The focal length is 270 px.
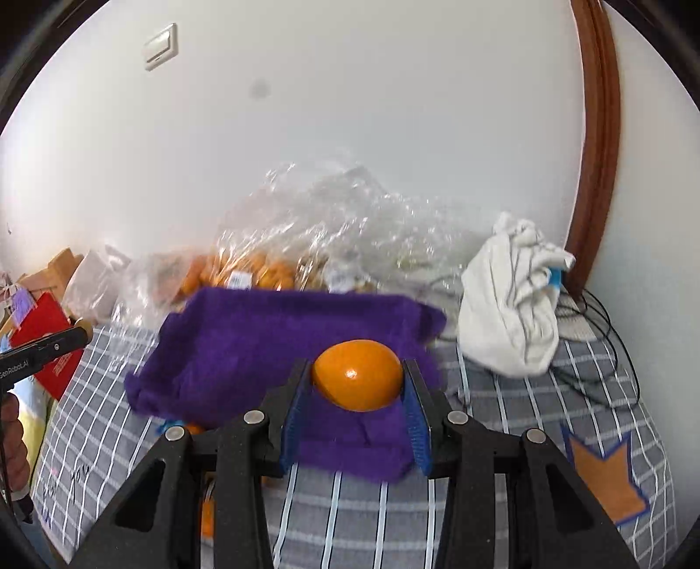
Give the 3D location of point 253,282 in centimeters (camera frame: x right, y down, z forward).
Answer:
(-16.3, -2.6, 41.3)

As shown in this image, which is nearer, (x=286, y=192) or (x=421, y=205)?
(x=421, y=205)

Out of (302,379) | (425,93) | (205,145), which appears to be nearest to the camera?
(302,379)

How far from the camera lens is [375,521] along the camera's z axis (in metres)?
0.171

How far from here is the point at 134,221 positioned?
48.8 centimetres

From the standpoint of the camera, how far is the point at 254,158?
404mm

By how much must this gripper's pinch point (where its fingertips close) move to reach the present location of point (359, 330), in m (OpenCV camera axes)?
(0.004, 0.005, 0.216)

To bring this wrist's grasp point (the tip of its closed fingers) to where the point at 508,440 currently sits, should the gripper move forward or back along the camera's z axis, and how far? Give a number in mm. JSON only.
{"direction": "back", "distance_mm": 65}

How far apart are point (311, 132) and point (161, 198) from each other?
368 millimetres

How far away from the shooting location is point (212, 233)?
49.7 centimetres

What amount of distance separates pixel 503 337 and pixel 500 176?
0.987 ft

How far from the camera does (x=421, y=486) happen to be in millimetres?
193

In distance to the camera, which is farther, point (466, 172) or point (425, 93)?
point (466, 172)

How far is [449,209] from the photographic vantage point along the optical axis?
378mm

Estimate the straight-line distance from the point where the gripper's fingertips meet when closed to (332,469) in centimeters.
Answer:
14.6

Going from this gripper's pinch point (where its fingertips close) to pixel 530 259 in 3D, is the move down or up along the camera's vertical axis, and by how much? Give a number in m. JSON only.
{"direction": "up", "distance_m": 0.082}

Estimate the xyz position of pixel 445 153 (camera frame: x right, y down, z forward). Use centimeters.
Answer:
(14.6, -23.4, 37.6)

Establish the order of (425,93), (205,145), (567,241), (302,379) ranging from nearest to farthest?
(302,379) → (425,93) → (205,145) → (567,241)

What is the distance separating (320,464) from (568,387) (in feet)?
0.980

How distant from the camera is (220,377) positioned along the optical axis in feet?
0.984

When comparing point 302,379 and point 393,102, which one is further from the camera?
point 393,102

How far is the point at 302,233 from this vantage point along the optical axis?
0.435 m

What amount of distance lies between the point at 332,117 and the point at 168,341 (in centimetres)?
41.6

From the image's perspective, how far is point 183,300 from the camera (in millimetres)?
421

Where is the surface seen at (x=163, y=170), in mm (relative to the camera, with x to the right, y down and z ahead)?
(-401, -268, 411)

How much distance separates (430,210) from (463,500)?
38.9 centimetres

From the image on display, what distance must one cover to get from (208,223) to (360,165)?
0.328 metres
